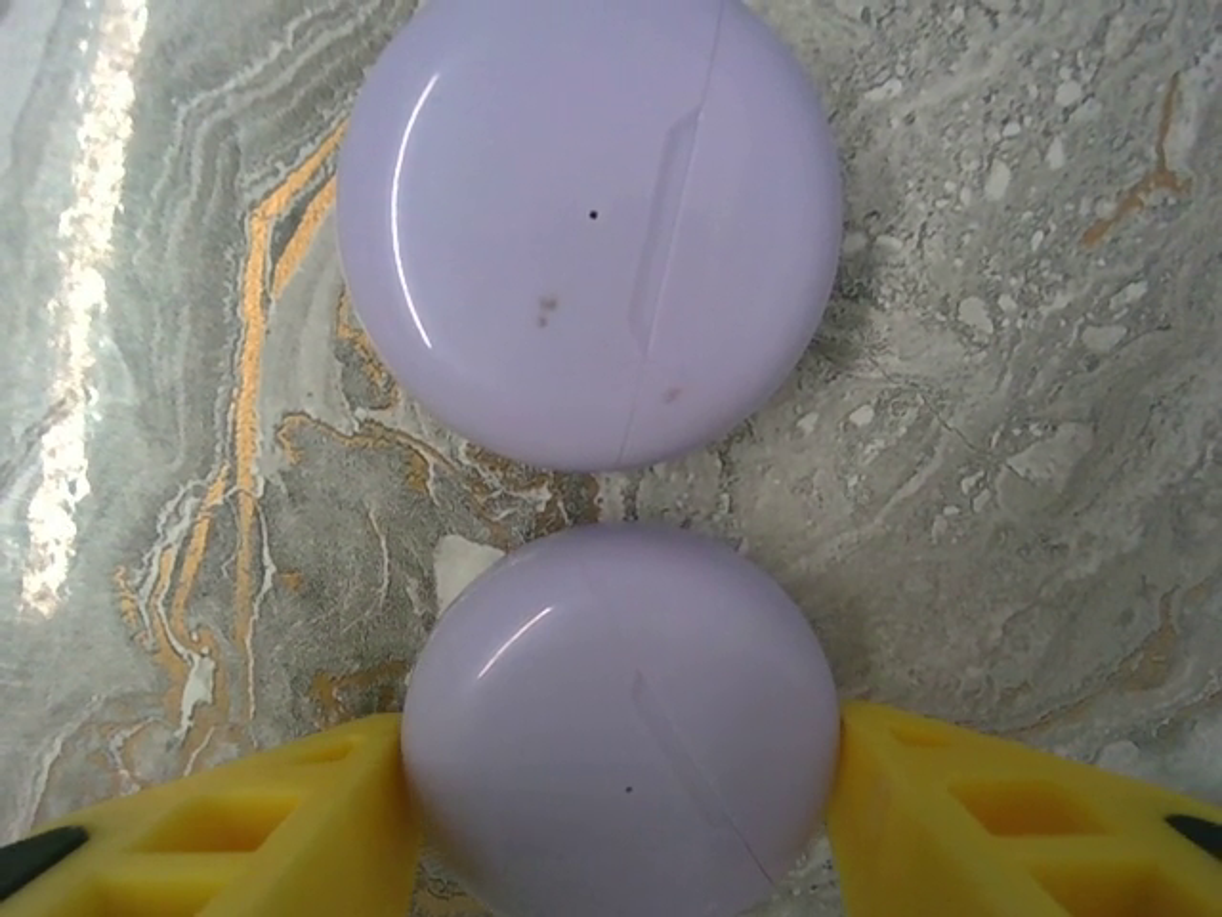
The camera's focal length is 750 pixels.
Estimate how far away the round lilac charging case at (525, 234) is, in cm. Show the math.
Physical span: about 4.7 cm
Endpoints: (340, 234), (839, 234)
Span in pixels = 839 - 340 = 499 px
Depth = focal length * physical span / span in pixels = 750 * 4.7 / 499 = 7.1 cm
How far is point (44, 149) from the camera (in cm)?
8.1
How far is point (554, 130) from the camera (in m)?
0.065
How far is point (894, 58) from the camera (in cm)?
8.5
